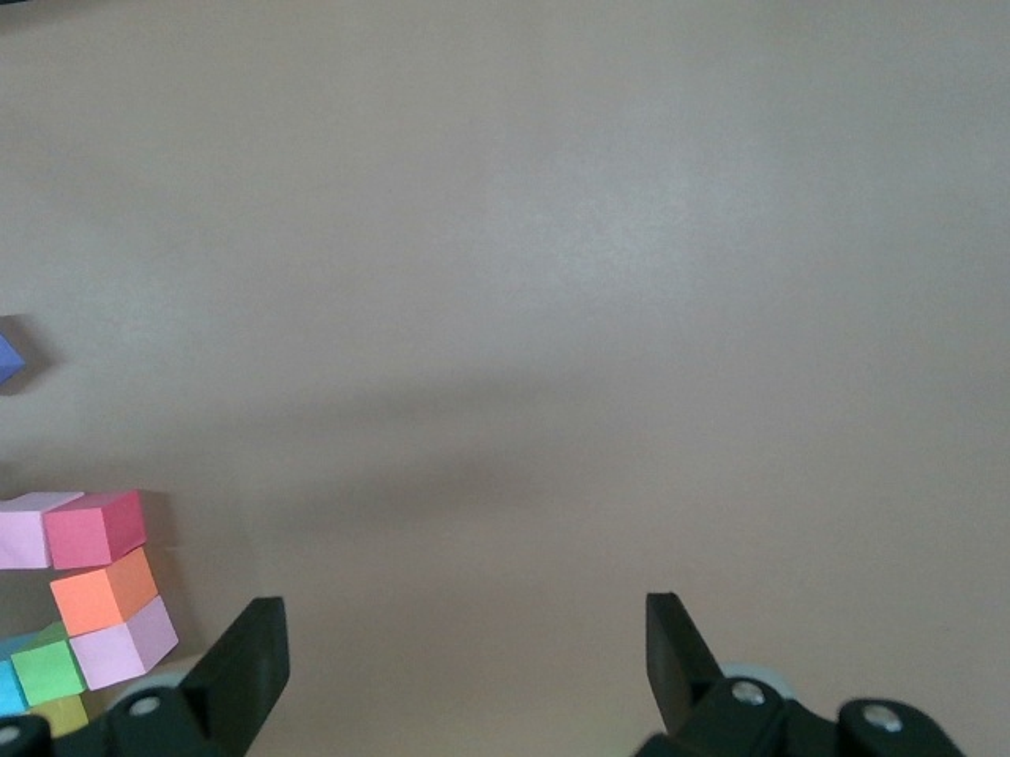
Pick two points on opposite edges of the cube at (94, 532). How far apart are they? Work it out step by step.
Real size ≈ 7.1 cm
Edge pixels: (89, 496), (100, 564)
Size in the image = √((100 - 89)² + (564 - 496)²) = 69 px
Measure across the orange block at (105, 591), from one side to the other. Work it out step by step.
Real size ≈ 6.0 cm
Edge pixels: (96, 569), (118, 623)
Size in the image = √((118 - 96)² + (623 - 569)²) = 58 px
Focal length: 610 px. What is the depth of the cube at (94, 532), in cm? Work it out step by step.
Distance from the camera = focal length · real size / size in the image = 610 · 7.1 / 69 = 62.8 cm
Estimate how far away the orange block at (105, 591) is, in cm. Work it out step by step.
Distance from the camera = focal length · real size / size in the image = 610 · 6.0 / 58 = 63.1 cm
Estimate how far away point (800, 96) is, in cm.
58.0
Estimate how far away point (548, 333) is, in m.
0.62
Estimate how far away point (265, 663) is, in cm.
14.0
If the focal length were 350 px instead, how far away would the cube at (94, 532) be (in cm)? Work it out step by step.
Distance from the camera = focal length · real size / size in the image = 350 · 7.1 / 69 = 36.0 cm
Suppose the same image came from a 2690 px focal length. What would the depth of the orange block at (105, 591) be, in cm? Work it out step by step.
Distance from the camera = focal length · real size / size in the image = 2690 · 6.0 / 58 = 278.3 cm
